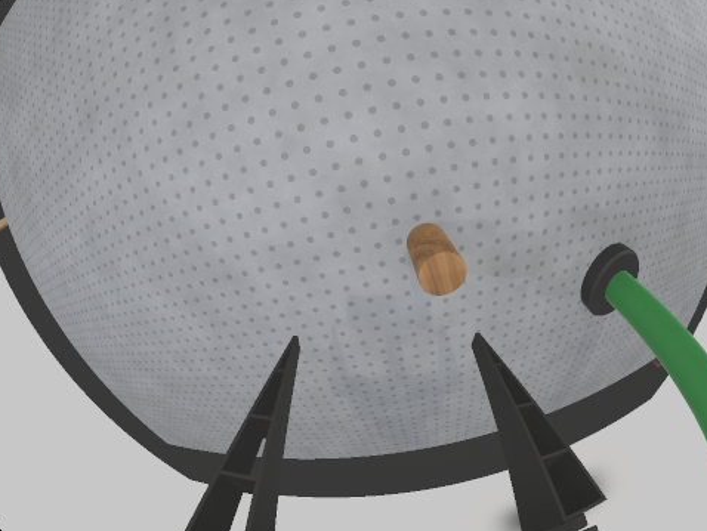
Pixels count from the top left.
Q1. Which of these two is further from the camera: the spot at pixel (x=513, y=286), the spot at pixel (x=466, y=107)?
[A] the spot at pixel (x=466, y=107) [B] the spot at pixel (x=513, y=286)
A1. [B] the spot at pixel (x=513, y=286)

Q2. Could you figure out which of the cylinder seen at (x=435, y=259) and the spot at pixel (x=487, y=293) is farther away?
[A] the spot at pixel (x=487, y=293) [B] the cylinder seen at (x=435, y=259)
A2. [A] the spot at pixel (x=487, y=293)

Q3. Say whether the spot at pixel (x=613, y=77) is located less than 5.9 cm from the camera that shot this.
[A] Yes [B] No
A3. [B] No

Q4. Does the camera see the spot at pixel (x=400, y=105) at a greater distance than the spot at pixel (x=346, y=435)?
[A] No [B] Yes
A4. [A] No

Q5. How far is the spot at pixel (x=295, y=53) from me, looking through this camera?
[A] 15.1 cm [B] 25.9 cm [C] 8.8 cm
A5. [A] 15.1 cm

Q6. The spot at pixel (x=346, y=435) and the cylinder seen at (x=435, y=259): distance?
[A] 34.4 cm [B] 75.3 cm
A6. [A] 34.4 cm

